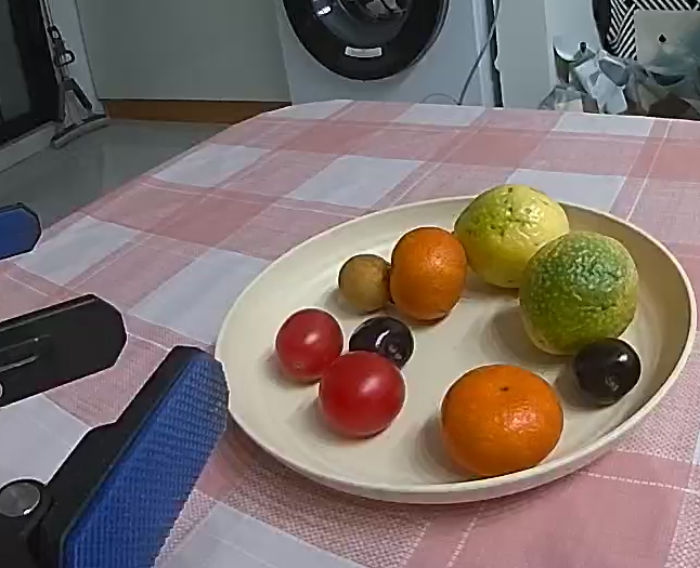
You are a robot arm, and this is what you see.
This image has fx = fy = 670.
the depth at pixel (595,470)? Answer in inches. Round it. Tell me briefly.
Looks like 8 inches.
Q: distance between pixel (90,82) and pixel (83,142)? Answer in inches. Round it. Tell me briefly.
Best guess: 11 inches.
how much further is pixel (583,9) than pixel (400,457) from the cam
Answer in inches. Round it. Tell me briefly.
Around 52 inches deeper.
